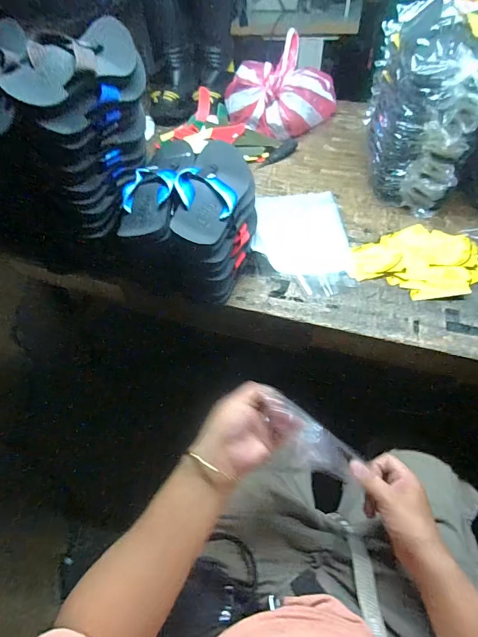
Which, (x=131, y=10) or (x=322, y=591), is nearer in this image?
(x=322, y=591)

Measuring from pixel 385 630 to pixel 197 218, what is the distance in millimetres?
569

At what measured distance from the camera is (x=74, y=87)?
437 millimetres

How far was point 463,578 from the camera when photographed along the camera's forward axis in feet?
1.22

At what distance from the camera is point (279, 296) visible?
1.947 ft

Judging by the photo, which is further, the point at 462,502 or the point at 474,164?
the point at 474,164

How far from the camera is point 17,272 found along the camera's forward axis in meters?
0.55

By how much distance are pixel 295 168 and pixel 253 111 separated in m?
0.21

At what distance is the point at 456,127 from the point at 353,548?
0.69m

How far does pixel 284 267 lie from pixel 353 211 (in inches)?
8.73

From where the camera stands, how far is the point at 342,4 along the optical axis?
66.34 inches

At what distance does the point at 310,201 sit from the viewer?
2.467 feet

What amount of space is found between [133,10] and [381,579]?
51.89 inches

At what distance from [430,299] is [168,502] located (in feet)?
1.61

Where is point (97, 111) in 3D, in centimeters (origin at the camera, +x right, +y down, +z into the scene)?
(-18.9, -27.7, 46.7)

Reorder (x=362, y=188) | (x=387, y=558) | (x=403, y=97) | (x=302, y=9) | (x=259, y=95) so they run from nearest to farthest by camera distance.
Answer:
(x=387, y=558)
(x=403, y=97)
(x=362, y=188)
(x=259, y=95)
(x=302, y=9)

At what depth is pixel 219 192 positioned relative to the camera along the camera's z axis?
0.52 meters

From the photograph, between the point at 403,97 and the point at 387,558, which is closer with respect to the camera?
the point at 387,558

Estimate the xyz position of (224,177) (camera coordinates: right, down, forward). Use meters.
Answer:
(-0.024, -0.231, 0.573)

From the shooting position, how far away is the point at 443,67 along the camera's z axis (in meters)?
0.56

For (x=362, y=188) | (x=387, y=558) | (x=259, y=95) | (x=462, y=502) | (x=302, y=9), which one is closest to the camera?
(x=387, y=558)

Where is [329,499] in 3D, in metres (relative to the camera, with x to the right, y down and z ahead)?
(0.188, 0.377, 0.727)

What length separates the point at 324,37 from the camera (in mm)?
1706
